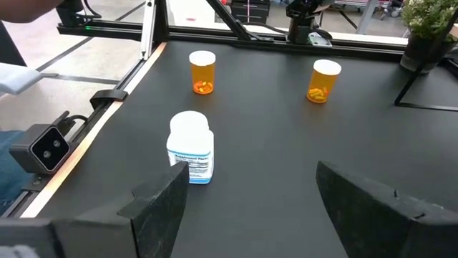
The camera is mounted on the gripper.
Suppose the round white cap at (202, 57) were placed in the white bottle at (189, 140)'s spot. Would it appear larger in the camera image than it does now?
Answer:
Yes.
With a depth crop keeping only points closer than some threshold, which of the round white cap at (202, 57) or the white bottle at (189, 140) could be kept while the other is removed?
Answer:
The white bottle.
If the items were listed from top to bottom as they appear in the image, would the round white cap at (202, 57) come after the white bottle at (189, 140)?
Answer:
No.
